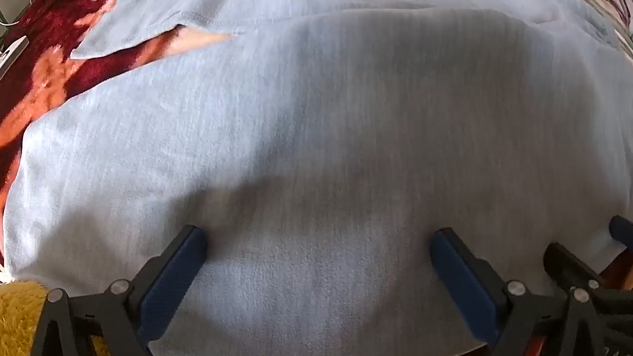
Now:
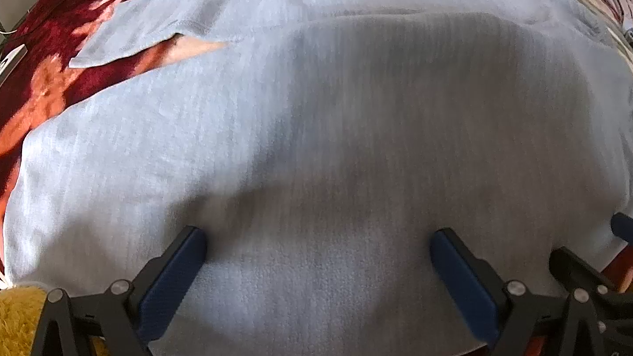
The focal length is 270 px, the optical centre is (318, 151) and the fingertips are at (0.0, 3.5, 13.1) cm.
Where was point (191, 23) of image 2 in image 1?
[193, 14]
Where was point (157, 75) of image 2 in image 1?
[159, 67]
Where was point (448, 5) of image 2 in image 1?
[456, 1]
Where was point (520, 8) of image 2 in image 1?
[528, 6]
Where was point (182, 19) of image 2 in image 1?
[185, 10]
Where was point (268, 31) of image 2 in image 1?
[272, 24]
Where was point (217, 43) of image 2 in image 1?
[220, 35]
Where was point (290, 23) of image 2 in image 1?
[295, 16]
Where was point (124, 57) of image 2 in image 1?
[126, 49]
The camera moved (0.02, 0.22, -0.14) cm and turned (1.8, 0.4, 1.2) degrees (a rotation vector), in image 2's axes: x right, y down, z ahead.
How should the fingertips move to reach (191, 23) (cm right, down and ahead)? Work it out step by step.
In image 1: (193, 14)
Lens distortion: too large to triangulate
Depth ≈ 15.3 cm
Right of the camera ≈ -8.5 cm
Down from the camera ≈ -8.6 cm
Offset = (right, down, depth) - fingertips = (-8.5, -8.6, 15.3) - (0.0, 3.5, 13.1) = (-8.5, -12.1, 2.2) cm
Between the fingers? no
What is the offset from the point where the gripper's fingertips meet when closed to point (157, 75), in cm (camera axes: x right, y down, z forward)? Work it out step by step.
In image 1: (159, 67)
Lens distortion: too large to triangulate
Depth ≈ 14.2 cm
Right of the camera ≈ -10.0 cm
Down from the camera ≈ -4.7 cm
Offset = (right, down, depth) - fingertips = (-10.0, -4.7, 14.2) - (0.0, 3.5, 13.1) = (-10.0, -8.2, 1.1) cm
Between the fingers? no
